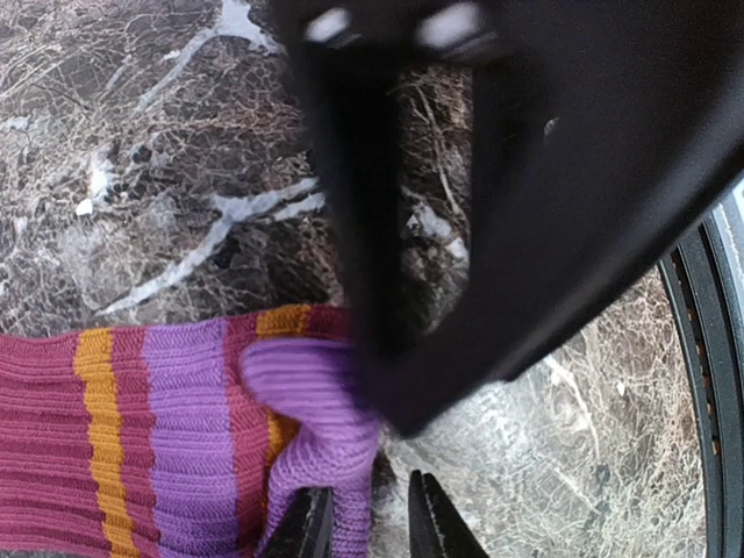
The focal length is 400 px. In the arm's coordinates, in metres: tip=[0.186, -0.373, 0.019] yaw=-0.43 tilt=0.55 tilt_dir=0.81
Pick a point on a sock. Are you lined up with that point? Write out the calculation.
Sock: pixel (141, 448)
Going straight down, the gripper lands at: (371, 492)
Gap right in the picture ≈ -0.058 m
Gap up in the picture ≈ 0.013 m
Picture right, in the arm's axes = (cos(yaw), sin(yaw)) = (cos(-0.43), sin(-0.43)) = (0.909, -0.417)
Picture up, in the arm's axes = (-sin(yaw), cos(yaw)) = (0.417, 0.909)
Move = gap right × picture right + gap up × picture up = -0.058 × (0.909, -0.417) + 0.013 × (0.417, 0.909) = (-0.047, 0.036) m
Goal = tip + move = (0.186, -0.373) + (-0.047, 0.036) = (0.139, -0.337) m
Distance to move = √((-0.047)² + 0.036²) = 0.059 m
Lined up (within 0.02 m)? 0.059 ≥ 0.02, so no
